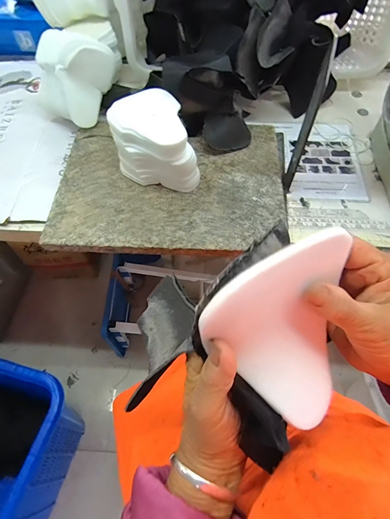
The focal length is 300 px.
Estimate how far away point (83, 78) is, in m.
0.535
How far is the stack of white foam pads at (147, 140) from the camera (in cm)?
50.4
